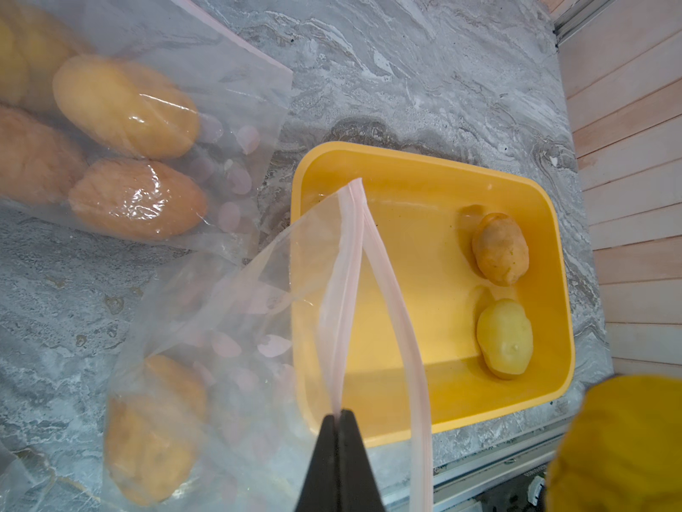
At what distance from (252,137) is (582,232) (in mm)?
571

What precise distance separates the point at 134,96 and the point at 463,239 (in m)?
0.37

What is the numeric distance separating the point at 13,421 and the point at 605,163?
34.18 inches

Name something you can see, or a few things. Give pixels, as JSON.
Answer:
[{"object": "clear zipper bag", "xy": [247, 310]}]

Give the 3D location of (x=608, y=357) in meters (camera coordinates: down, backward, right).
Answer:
(0.165, -0.496, 0.463)

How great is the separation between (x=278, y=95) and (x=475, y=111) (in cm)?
30.8

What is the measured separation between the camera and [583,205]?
0.53 metres

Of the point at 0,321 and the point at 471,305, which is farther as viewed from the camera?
the point at 471,305

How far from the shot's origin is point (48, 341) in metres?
0.21

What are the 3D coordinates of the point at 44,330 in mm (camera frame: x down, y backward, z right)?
(53, -215, -226)

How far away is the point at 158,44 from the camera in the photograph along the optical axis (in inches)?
10.95

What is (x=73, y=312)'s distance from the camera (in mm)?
223

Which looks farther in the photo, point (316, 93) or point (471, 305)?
point (471, 305)

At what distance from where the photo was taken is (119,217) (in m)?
0.20

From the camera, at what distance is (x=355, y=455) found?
2.86 inches

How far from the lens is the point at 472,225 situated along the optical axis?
1.323 feet

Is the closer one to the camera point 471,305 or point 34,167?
point 34,167

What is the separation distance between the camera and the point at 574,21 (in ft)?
1.90
